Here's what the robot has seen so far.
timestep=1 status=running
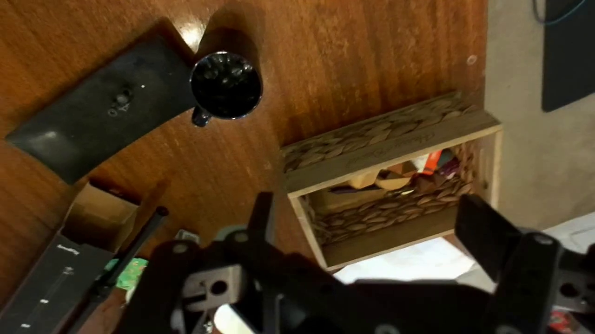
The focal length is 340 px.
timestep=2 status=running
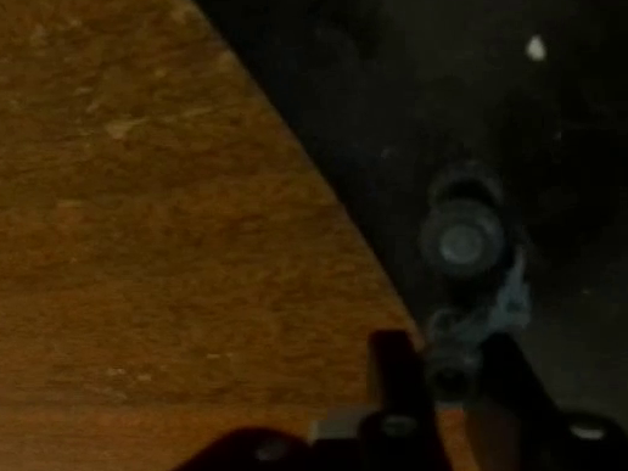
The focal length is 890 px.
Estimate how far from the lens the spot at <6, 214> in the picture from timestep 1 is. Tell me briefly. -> Estimated at 22.0 inches.
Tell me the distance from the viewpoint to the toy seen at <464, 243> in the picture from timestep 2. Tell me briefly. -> 6.0 inches.
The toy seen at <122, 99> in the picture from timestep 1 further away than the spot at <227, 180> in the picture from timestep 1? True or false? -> False
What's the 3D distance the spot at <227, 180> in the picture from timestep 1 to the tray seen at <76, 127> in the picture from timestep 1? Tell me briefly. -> Around 8.9 inches, point to point.
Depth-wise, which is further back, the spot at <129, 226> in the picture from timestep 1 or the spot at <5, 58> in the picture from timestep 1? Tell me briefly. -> That's the spot at <129, 226> in the picture from timestep 1.
